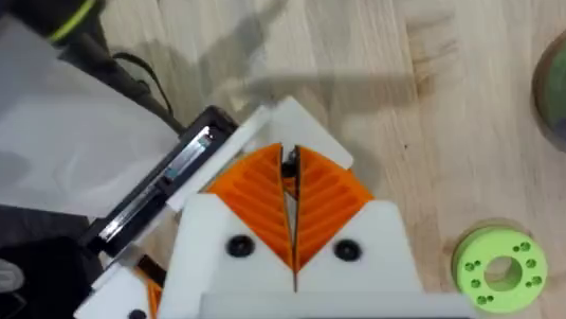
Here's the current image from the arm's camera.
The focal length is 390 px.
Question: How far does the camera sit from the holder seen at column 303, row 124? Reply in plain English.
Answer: The estimated depth of the holder seen at column 303, row 124 from the camera is 0.215m.

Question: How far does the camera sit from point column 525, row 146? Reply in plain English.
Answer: The estimated depth of point column 525, row 146 from the camera is 0.384m.

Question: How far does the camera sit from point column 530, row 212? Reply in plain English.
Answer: The estimated depth of point column 530, row 212 from the camera is 0.396m.

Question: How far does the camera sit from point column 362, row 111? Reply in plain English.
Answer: The estimated depth of point column 362, row 111 from the camera is 0.383m.

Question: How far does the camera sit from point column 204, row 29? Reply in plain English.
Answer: The estimated depth of point column 204, row 29 from the camera is 0.374m.

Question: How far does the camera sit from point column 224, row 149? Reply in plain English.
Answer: The estimated depth of point column 224, row 149 from the camera is 0.198m.

